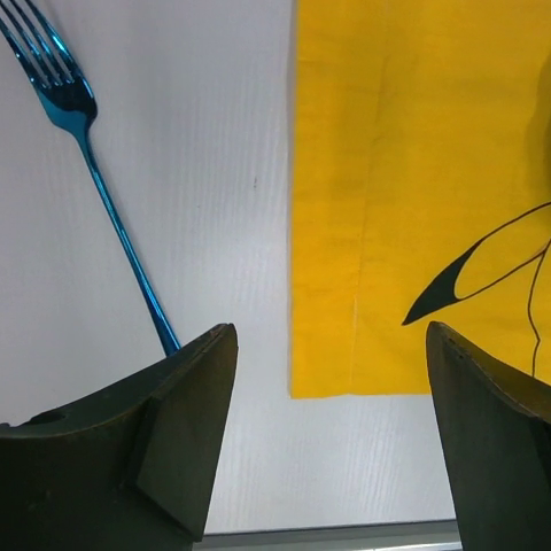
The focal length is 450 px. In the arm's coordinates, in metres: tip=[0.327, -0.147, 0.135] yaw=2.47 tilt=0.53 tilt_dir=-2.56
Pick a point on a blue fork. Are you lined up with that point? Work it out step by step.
Blue fork: at (62, 88)
Going straight down, the gripper lands at: (294, 236)
Offset right in the image ≈ -0.109 m
Offset up in the image ≈ 0.079 m
Image right, in the arm's axes = (cos(yaw), sin(yaw)) = (cos(2.47), sin(2.47)) = (-0.783, 0.622)
Image up, in the arm's axes = (-sin(yaw), cos(yaw)) = (-0.622, -0.783)
Move = offset right × image right + offset up × image up = -0.109 × (-0.783, 0.622) + 0.079 × (-0.622, -0.783) = (0.036, -0.130) m
Goal = tip + move = (0.327, -0.147) + (0.036, -0.130) = (0.363, -0.277) m
Distance to move = √(0.036² + (-0.130)²) = 0.135 m
Lined up (within 0.02 m)? 0.135 ≥ 0.02, so no
